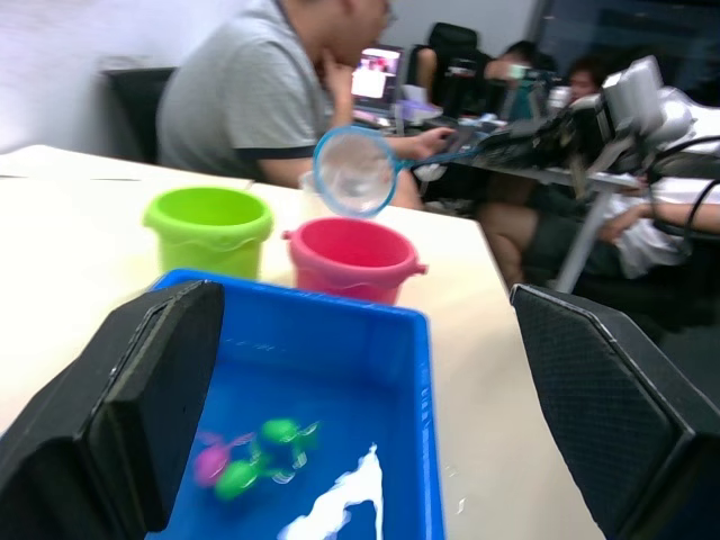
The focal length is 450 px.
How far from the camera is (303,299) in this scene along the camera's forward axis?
0.328 meters

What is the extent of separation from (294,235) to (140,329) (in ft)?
1.059

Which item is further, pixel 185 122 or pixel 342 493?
pixel 185 122

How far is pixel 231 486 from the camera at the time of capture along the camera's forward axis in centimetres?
23.7

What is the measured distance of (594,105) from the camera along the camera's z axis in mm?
378

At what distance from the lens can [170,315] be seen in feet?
0.232

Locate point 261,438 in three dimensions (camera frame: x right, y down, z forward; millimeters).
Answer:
(-60, 109, 283)

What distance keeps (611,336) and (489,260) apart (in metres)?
0.583

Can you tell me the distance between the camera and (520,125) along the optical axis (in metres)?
0.417

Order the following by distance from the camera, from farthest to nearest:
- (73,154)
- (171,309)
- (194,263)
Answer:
(73,154) → (194,263) → (171,309)

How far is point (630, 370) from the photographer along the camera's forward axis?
63 mm

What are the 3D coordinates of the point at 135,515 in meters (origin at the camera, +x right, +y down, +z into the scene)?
(-0.031, 0.035, 0.063)

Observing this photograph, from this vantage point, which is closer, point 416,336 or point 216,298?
point 216,298

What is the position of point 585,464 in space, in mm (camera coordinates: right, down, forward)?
(38, 32, 72)

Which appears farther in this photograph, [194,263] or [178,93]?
[178,93]

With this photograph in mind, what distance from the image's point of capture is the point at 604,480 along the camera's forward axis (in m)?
0.067

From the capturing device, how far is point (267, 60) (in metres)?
0.805

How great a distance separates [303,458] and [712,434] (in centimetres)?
25.6

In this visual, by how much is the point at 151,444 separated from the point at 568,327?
6.9 cm

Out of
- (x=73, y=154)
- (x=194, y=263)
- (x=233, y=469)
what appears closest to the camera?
(x=233, y=469)

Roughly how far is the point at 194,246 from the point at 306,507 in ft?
0.727

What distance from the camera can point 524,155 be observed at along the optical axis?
16.38 inches
